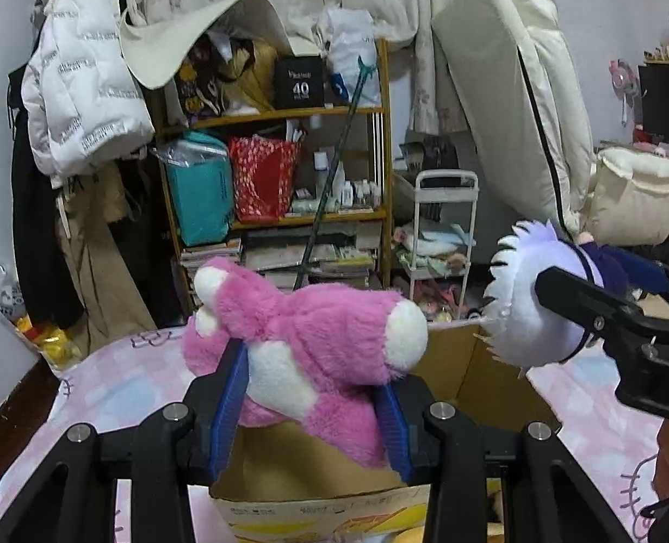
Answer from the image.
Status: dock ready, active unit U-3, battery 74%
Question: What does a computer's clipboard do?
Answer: Temporarily holds copied or cut data

Question: what's the real distance the pink plush at (313, 342) to point (335, 180)
Give it in millimeters.
Answer: 1029 mm

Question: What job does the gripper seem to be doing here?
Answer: Moving plush toys into or out of a box

Question: So how far away from us is the spot at (313, 473) in this picture? Give it in millimeters.
Answer: 274 mm

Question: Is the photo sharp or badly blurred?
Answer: Fairly sharp, slightly soft

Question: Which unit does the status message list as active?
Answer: The active unit is U-3.

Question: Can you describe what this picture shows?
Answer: A black gripper holds a pink and white plush toy over an open cardboard box on a patterned pink cloth, with another gripper holding a white and purple fluffy item and cluttered shelves and hanging clothes behind.

